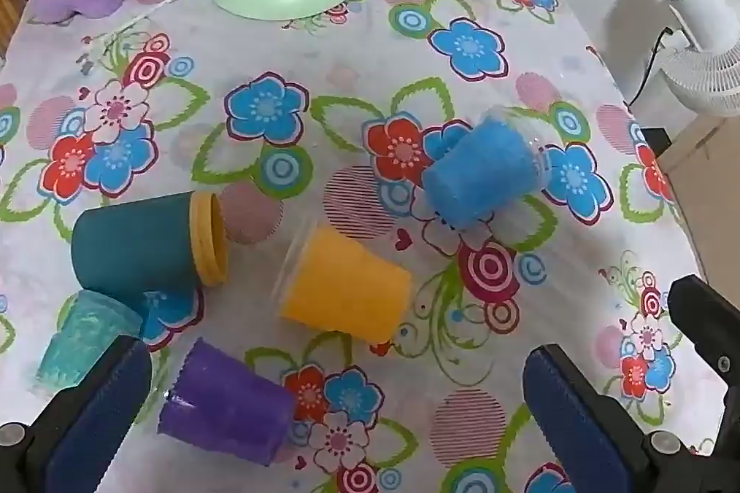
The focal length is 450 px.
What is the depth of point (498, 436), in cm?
28.0
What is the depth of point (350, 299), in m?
0.27
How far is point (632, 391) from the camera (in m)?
0.29
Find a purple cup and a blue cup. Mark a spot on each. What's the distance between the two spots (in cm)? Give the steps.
Purple cup: at (218, 405), depth ≈ 23.0 cm
Blue cup: at (498, 162), depth ≈ 30.5 cm
Gap across the image ≈ 23.3 cm
Depth gap = 30.5 - 23.0 = 7.5 cm
Straight-line distance = √(gap across the image² + depth gap²) = √(23.3² + 7.5²) = 24.5 cm
